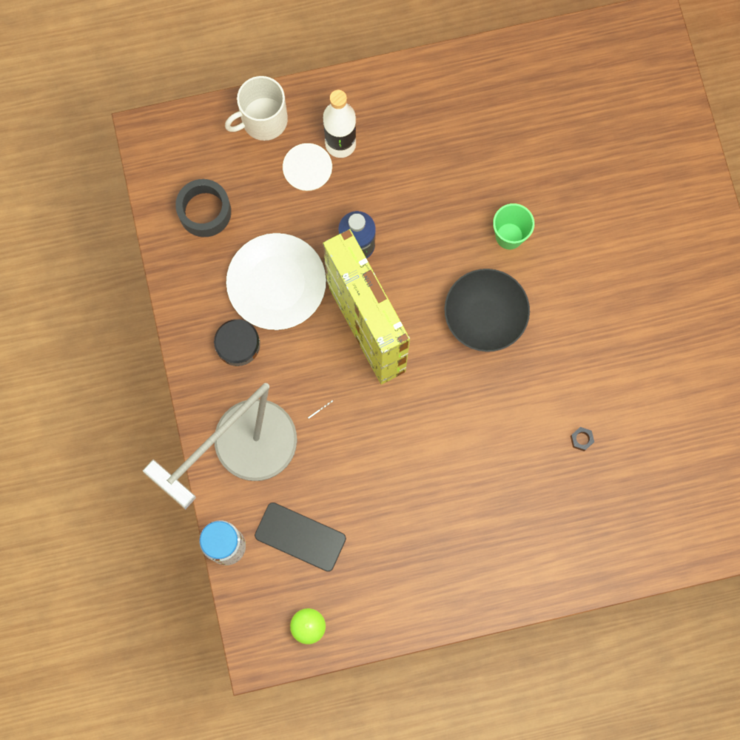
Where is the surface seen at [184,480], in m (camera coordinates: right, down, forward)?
(-0.447, 0.267, 3.441)

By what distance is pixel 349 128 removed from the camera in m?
2.649

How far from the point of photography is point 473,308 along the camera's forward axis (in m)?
2.720

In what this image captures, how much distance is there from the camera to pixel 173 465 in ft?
11.314

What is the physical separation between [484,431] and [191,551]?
1023mm

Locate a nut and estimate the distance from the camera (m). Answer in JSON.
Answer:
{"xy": [585, 432], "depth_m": 2.659}

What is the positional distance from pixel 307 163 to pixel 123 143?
362mm

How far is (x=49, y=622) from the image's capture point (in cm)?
337.5

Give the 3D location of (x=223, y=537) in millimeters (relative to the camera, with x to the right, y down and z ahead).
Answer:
(-256, 292, 2490)

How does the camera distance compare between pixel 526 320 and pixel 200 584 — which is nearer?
pixel 526 320

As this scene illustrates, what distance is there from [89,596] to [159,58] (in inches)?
53.87

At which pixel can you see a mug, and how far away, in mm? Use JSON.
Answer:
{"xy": [260, 109], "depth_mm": 2798}

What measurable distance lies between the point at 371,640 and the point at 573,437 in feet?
1.732

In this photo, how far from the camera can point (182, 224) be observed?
108.01 inches

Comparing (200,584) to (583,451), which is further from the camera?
(200,584)

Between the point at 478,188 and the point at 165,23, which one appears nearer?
the point at 478,188

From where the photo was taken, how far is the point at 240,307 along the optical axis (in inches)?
106.63

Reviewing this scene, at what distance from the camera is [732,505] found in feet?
8.698

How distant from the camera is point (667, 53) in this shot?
9.272ft
